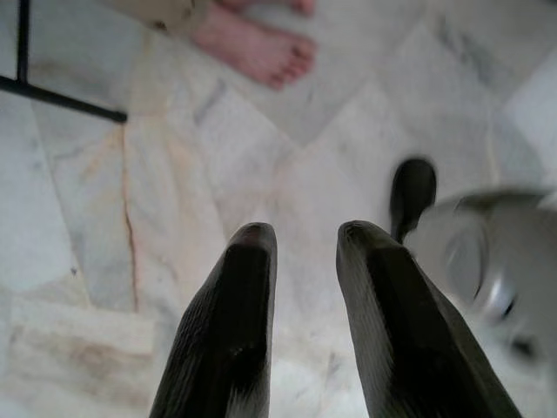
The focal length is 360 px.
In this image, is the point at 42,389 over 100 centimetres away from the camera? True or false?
false
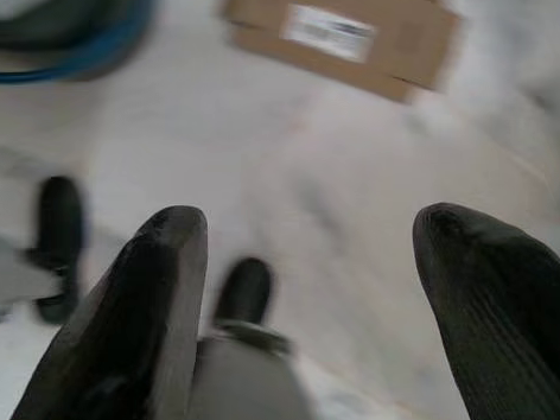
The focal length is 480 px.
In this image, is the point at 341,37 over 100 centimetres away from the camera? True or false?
false
